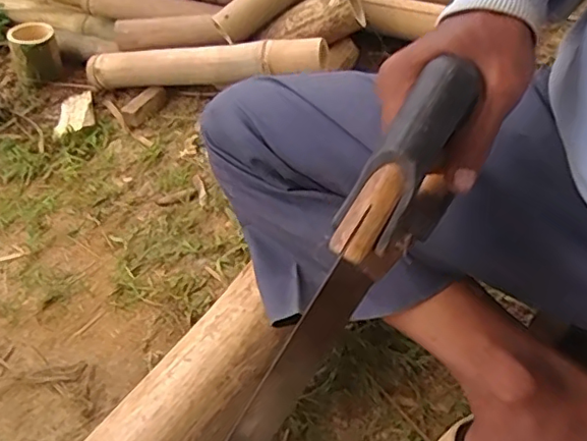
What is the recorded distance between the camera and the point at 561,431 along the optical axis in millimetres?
460

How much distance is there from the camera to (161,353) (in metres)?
0.668

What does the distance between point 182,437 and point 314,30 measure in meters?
0.658

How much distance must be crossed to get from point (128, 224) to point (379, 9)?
54.7cm

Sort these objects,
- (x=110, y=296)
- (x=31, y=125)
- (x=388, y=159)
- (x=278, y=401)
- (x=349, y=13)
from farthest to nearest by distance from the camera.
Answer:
(x=31, y=125), (x=349, y=13), (x=110, y=296), (x=278, y=401), (x=388, y=159)

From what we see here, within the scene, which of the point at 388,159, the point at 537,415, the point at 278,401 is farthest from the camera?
the point at 278,401

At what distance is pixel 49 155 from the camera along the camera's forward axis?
91.8 centimetres

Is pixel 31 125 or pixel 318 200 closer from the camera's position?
pixel 318 200

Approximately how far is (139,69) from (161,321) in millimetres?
475

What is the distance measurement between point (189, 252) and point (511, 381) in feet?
1.464

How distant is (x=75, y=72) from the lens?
1.039 m

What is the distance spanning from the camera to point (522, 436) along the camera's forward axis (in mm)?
460

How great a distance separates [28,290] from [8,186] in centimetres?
22.5

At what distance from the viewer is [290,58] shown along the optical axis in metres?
0.869

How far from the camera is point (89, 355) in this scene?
2.210 feet

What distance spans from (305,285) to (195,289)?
24.6cm

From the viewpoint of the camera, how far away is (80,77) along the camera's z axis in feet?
3.413

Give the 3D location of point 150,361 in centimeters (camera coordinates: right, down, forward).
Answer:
(-16.6, 16.1, 66.5)

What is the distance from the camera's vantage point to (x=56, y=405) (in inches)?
25.11

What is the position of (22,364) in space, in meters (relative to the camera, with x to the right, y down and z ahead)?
(-0.321, 0.170, 0.675)

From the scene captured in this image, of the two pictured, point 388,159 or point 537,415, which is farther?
point 537,415

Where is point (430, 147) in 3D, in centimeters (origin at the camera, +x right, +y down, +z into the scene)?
(7.2, -3.9, 30.4)

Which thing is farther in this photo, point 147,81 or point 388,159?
point 147,81
